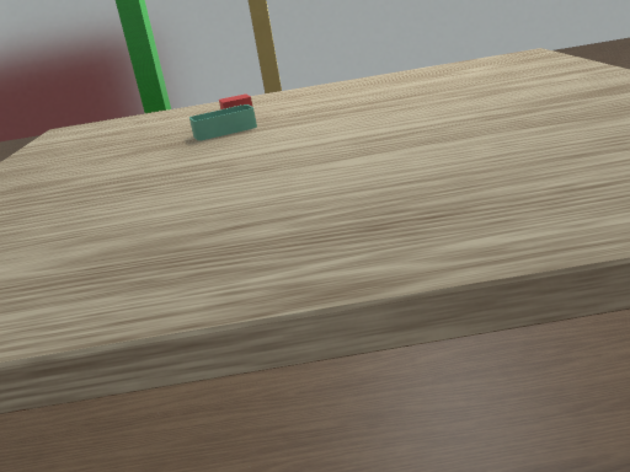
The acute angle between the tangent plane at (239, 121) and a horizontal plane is 90°.
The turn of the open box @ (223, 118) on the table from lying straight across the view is 21°.
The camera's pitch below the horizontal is 23°.
